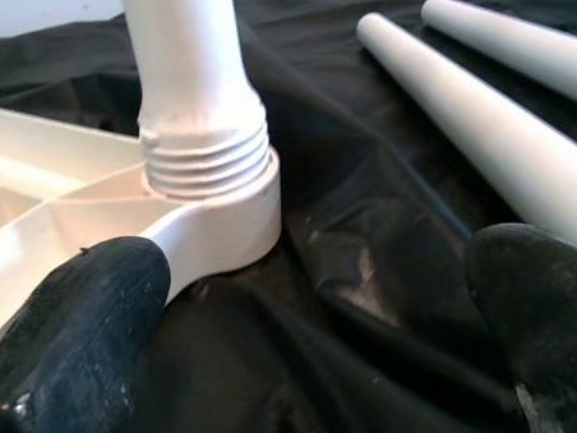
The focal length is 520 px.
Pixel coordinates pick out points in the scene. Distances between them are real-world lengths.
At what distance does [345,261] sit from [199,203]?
0.180ft

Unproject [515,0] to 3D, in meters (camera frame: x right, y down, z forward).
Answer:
(0.253, -0.242, 0.572)

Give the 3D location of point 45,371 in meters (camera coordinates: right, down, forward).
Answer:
(-0.029, 0.018, 0.060)

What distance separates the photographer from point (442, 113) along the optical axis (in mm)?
230

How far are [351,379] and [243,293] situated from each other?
0.060 m

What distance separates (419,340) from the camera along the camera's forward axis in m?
0.143

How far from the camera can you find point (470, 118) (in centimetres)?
20.9

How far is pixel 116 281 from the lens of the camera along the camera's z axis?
79 mm

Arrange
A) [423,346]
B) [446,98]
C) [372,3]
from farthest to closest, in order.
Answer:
[372,3] > [446,98] > [423,346]

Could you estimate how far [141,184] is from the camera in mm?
201

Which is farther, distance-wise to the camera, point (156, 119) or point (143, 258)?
point (156, 119)

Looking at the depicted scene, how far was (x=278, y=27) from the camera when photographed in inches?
19.91

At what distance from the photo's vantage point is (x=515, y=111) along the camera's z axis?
0.198 m

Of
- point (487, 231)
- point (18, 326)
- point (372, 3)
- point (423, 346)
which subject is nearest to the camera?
point (18, 326)

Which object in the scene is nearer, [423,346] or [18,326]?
[18,326]

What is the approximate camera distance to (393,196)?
198mm

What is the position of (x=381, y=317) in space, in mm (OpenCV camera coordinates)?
(27, 30, 154)

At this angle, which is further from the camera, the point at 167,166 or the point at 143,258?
the point at 167,166

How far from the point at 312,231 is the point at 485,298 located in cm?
10.8

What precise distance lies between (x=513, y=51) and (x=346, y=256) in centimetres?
19.9

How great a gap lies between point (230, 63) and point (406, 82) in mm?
140

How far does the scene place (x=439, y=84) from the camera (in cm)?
24.4
